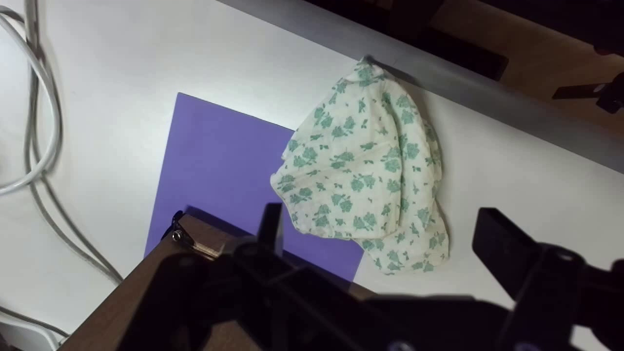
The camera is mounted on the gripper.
Determine whether the cloth located at <351, 170> is narrower than 30 cm. (yes/no)
=> Yes.
If you measured straight from the board located at <121, 302> to the cloth located at <351, 170> with a ruler, what would you get? Round it.
=> 26 cm.
